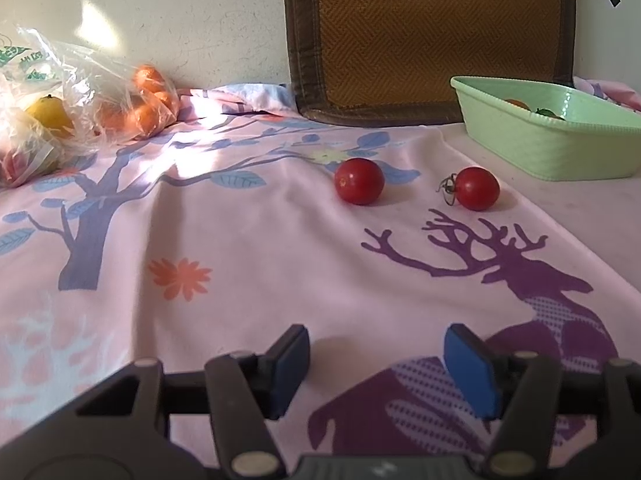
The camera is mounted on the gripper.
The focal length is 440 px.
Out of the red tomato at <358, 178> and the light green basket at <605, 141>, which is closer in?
The closer one is the red tomato.
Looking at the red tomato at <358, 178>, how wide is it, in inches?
Around 1.2 in across.
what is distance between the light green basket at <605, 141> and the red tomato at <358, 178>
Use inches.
Somewhere around 7.8 in.
